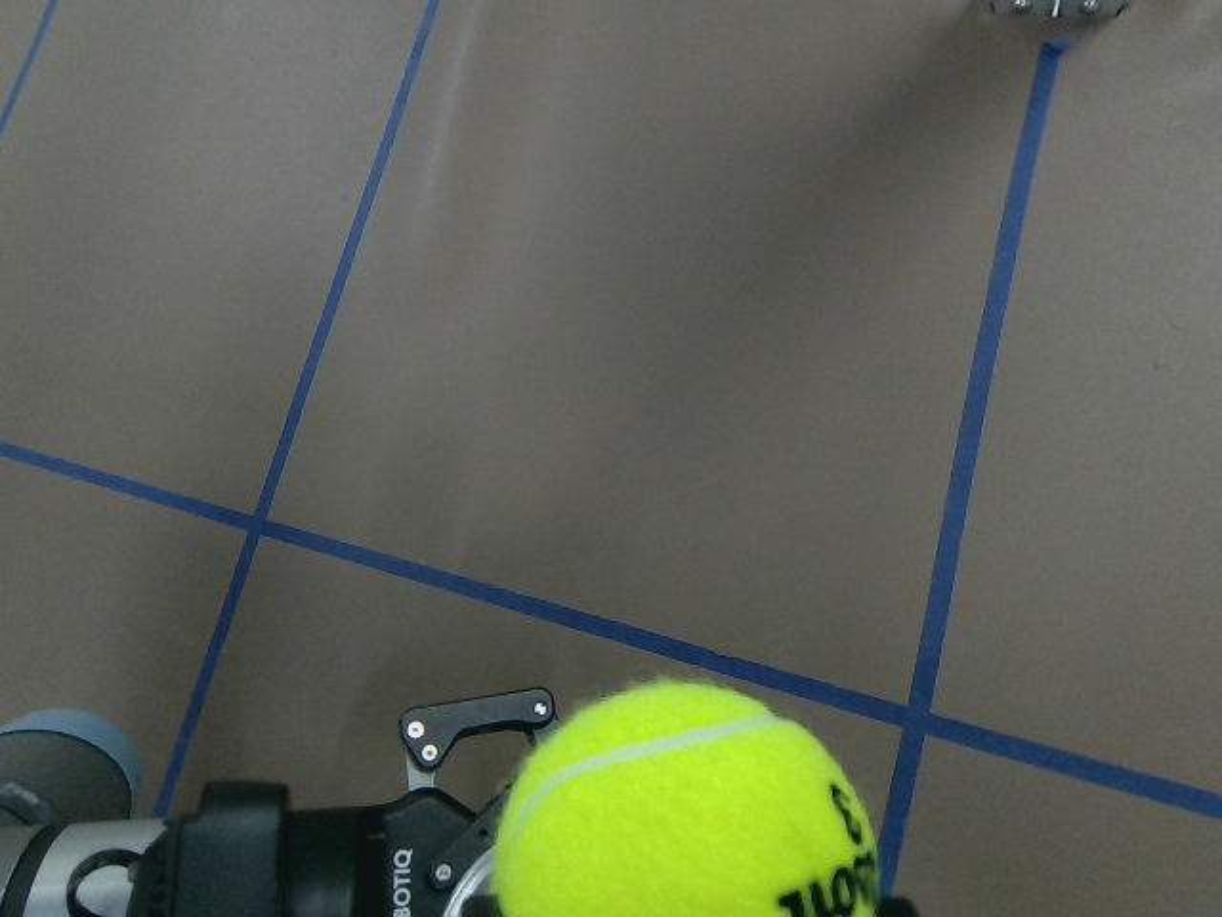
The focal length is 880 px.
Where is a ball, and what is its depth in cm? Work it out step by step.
Pixel: (676, 801)
Edge pixels: (508, 798), (858, 798)
Apparent size = 858 - 508 = 350 px
True size: about 5.4 cm
Depth = focal length * true size / apparent size = 880 * 5.4 / 350 = 13.6 cm
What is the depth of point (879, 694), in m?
0.42
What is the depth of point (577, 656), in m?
0.47
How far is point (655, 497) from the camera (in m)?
0.48
